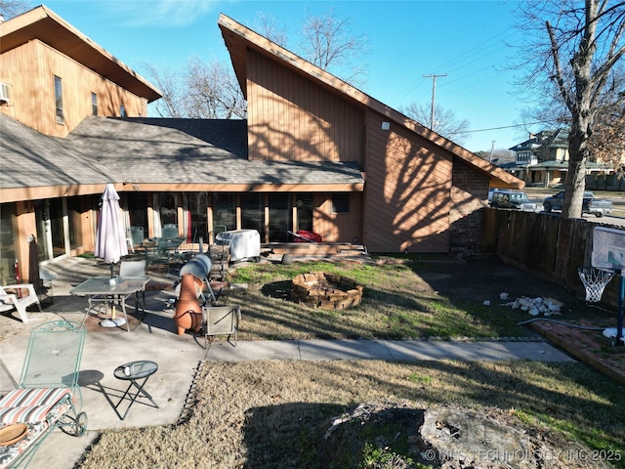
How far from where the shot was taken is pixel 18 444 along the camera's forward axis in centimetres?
365

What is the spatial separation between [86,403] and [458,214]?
1436cm

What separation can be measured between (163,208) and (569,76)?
623 inches

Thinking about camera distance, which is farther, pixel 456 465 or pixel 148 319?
pixel 148 319

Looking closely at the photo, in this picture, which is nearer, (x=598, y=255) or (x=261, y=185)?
(x=598, y=255)

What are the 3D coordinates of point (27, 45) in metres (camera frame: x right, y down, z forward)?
(-9.73, -6.46, 13.22)

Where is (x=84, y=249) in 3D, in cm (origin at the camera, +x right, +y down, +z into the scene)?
(-865, 57, 1467)

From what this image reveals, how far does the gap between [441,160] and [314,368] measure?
11347 millimetres

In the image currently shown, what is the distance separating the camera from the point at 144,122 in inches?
729

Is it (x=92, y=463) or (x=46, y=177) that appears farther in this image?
(x=46, y=177)

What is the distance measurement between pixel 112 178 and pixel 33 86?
4108 mm

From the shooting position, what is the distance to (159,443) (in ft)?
14.2

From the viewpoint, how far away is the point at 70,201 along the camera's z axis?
13.9 m

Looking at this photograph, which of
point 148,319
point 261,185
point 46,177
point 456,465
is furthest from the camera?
point 261,185

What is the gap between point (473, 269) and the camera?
13477 mm

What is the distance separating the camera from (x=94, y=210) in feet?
50.6

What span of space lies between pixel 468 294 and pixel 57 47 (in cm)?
1661

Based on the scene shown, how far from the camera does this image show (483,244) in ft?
52.1

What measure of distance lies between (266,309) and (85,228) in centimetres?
984

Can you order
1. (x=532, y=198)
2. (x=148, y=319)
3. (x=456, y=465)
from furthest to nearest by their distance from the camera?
(x=532, y=198) > (x=148, y=319) > (x=456, y=465)

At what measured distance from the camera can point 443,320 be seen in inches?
332

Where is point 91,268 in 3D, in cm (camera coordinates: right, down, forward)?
(-704, 107, 1230)

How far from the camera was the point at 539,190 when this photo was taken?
5119 cm
